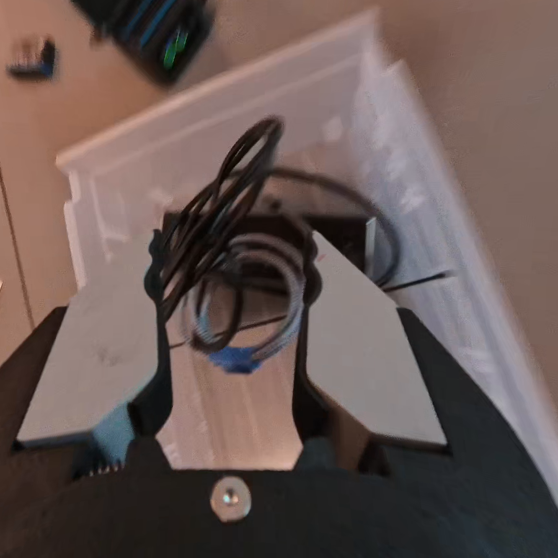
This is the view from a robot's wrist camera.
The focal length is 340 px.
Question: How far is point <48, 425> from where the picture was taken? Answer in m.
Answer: Roughly 0.059 metres.

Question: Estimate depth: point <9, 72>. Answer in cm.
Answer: That's 33.1 centimetres.

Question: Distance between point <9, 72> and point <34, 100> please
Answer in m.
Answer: The distance is about 0.045 metres.

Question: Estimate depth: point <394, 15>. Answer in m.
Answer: Close to 0.282 metres.

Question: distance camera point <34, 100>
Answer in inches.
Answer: The depth is 13.2 inches.

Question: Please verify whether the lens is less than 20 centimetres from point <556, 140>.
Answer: Nope

